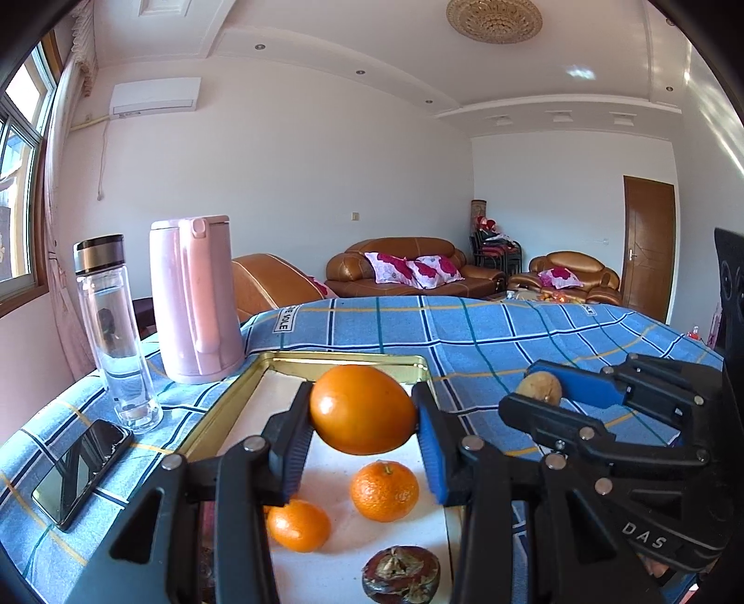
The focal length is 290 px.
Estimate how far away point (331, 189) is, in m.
2.710
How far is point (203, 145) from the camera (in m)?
1.798
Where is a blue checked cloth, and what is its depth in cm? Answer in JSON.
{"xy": [511, 335], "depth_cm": 44.3}
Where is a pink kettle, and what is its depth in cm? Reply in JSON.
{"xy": [193, 298], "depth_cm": 27.7}
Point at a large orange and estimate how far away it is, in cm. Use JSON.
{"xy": [362, 409], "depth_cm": 9.3}
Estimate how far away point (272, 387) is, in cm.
31.5
